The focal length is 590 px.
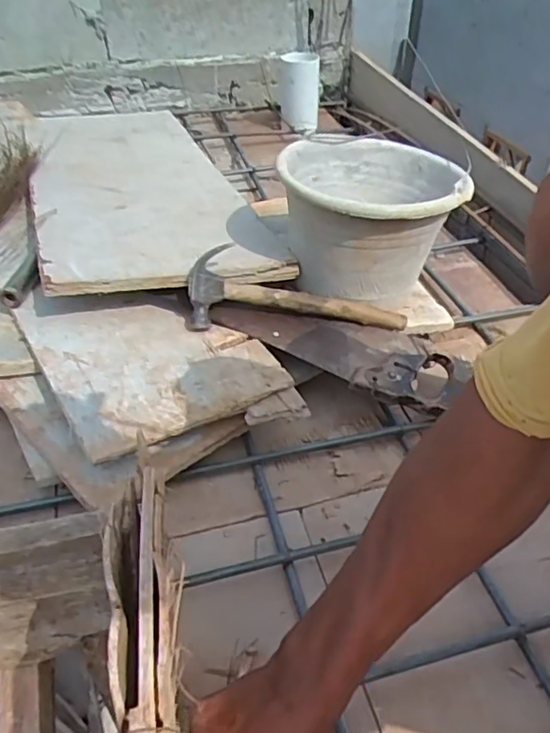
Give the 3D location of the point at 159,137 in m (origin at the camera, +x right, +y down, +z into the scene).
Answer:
(-0.233, -0.462, 1.185)

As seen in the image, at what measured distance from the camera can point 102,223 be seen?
30.69 inches

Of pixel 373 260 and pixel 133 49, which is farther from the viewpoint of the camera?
pixel 133 49

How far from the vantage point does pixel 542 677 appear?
0.496 metres

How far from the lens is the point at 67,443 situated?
1.928ft

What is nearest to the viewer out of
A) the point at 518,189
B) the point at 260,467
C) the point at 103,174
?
the point at 260,467

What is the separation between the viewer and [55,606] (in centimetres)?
51.3

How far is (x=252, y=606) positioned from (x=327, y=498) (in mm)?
141

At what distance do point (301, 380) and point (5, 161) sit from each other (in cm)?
61.8

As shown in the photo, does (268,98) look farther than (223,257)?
Yes

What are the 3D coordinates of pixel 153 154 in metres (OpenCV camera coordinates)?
(-0.219, -0.380, 1.052)

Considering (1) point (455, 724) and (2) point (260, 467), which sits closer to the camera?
(1) point (455, 724)

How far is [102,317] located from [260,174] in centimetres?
68.0

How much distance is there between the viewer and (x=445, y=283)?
0.955m

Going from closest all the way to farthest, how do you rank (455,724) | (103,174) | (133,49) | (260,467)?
(455,724) < (260,467) < (103,174) < (133,49)

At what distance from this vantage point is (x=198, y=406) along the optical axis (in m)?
0.584

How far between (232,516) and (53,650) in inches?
8.18

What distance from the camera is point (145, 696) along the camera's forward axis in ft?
0.848

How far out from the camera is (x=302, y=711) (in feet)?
1.158

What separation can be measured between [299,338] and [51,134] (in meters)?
0.735

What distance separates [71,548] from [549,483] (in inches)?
13.88

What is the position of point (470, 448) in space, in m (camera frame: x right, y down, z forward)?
(0.100, 0.042, 0.301)

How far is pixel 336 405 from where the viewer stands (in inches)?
28.15
